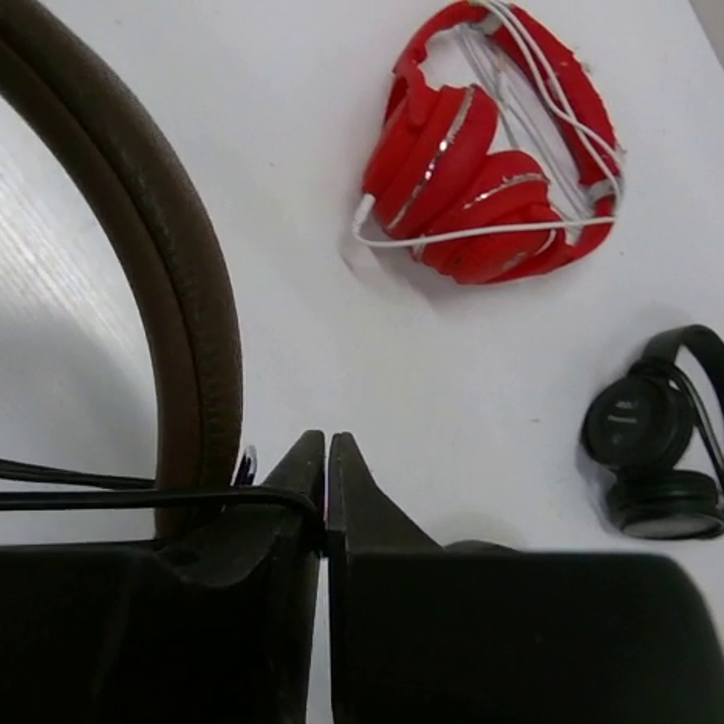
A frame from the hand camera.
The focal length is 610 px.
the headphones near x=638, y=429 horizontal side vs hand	right
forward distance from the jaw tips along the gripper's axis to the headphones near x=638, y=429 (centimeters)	13.8
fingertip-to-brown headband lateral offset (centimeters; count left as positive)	3.5
